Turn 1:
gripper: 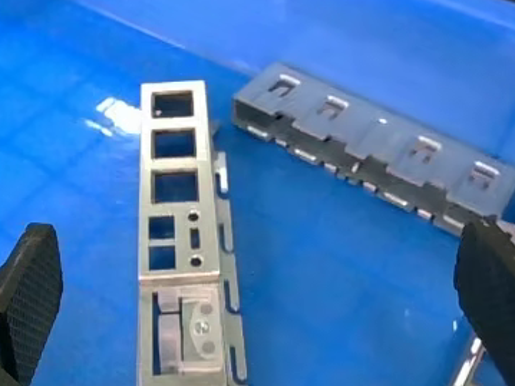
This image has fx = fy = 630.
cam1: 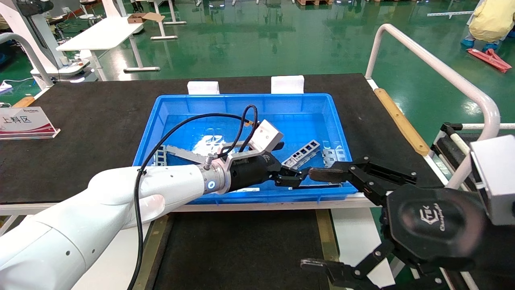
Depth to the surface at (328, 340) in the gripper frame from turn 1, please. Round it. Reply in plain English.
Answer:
About 21 cm.
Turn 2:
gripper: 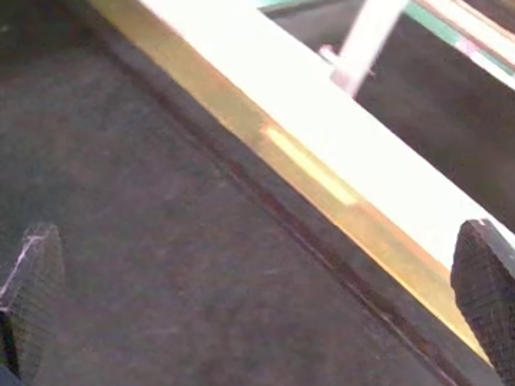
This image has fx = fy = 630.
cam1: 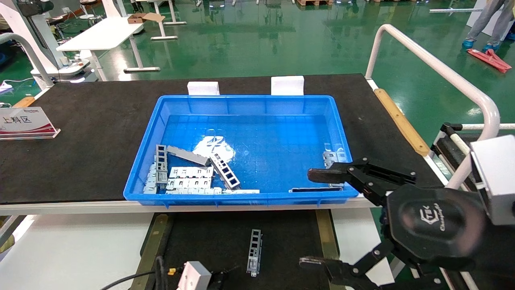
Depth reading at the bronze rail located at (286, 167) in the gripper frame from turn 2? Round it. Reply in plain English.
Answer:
Estimated at 42 cm.
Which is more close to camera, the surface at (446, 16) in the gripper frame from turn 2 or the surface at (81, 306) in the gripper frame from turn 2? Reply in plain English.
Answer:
The surface at (81, 306) in the gripper frame from turn 2 is nearer.
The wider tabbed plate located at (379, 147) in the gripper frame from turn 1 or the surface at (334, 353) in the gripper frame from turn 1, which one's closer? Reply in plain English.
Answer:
Looks like the surface at (334, 353) in the gripper frame from turn 1.
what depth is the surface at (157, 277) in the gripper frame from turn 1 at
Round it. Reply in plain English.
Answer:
Around 19 cm.
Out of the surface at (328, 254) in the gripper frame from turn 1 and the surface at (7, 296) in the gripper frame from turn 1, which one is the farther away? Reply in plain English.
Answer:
The surface at (328, 254) in the gripper frame from turn 1 is further.
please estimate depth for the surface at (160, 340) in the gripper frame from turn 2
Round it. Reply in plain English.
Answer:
Estimated at 31 cm.
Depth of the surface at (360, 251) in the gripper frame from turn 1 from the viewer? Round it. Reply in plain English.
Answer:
24 cm or so.
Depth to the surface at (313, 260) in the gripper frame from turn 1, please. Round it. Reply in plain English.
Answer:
23 cm, roughly.
